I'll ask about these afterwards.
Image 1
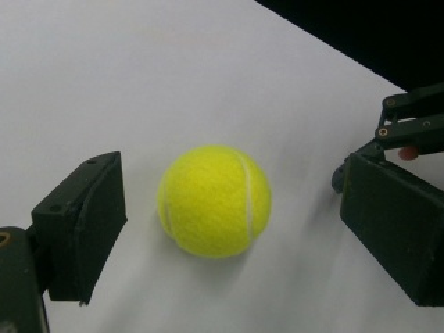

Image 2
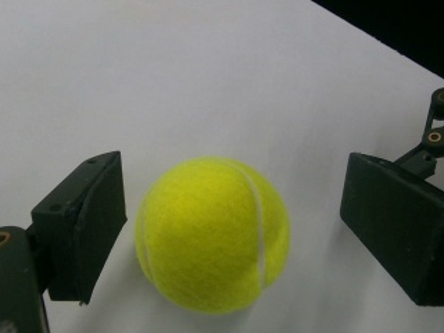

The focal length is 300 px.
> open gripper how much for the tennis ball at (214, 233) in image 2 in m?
0.062
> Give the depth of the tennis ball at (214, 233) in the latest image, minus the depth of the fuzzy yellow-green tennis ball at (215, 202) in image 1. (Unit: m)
-0.047
